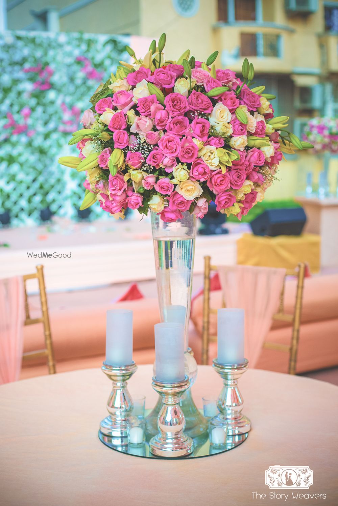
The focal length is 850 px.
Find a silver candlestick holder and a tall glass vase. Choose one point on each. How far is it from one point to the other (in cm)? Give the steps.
Silver candlestick holder: at (171, 421), depth: about 213.1 cm
Tall glass vase: at (177, 302), depth: about 233.6 cm
Offset across the image: about 28.9 cm
Depth offset = 233.6 - 213.1 = 20.5 cm
Total distance = sqrt(offset across the image^2 + depth offset^2) = sqrt(28.9^2 + 20.5^2) = 35.4 cm
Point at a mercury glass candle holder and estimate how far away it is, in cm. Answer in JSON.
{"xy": [118, 402], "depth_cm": 228.2}
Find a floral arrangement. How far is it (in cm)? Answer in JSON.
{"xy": [178, 138], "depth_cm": 214.7}
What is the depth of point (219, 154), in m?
2.17
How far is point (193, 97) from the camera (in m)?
2.17
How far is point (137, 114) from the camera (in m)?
2.23
